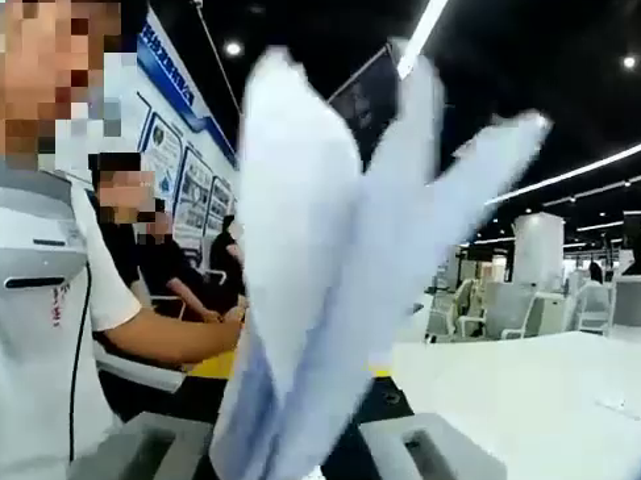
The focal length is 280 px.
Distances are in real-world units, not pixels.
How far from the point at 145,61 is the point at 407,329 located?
2.81 meters

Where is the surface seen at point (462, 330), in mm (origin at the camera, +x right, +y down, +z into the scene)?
(1270, 800, 2131)

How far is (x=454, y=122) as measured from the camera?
3.10 metres

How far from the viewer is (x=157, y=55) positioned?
149.8 centimetres

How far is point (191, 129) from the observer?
8.294ft

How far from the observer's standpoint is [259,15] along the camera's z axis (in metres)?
1.85

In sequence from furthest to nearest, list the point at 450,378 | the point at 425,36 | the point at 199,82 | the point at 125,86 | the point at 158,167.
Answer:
the point at 199,82
the point at 158,167
the point at 425,36
the point at 125,86
the point at 450,378

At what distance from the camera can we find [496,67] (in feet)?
6.27

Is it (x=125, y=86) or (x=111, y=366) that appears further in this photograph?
(x=125, y=86)

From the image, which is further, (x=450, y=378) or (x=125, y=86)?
(x=125, y=86)

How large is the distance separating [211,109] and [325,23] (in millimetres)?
1833

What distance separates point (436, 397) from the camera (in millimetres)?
337

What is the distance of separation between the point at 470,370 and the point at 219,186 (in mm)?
3933

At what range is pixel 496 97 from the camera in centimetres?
234.7

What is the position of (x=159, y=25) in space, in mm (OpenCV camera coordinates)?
(-1194, -1679, 1395)

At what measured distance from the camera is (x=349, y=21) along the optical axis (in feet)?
6.12

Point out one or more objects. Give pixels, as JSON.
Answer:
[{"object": "forearm", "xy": [162, 336]}, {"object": "white table", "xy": [537, 401]}]

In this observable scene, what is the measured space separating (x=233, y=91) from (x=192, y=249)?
212.7 centimetres
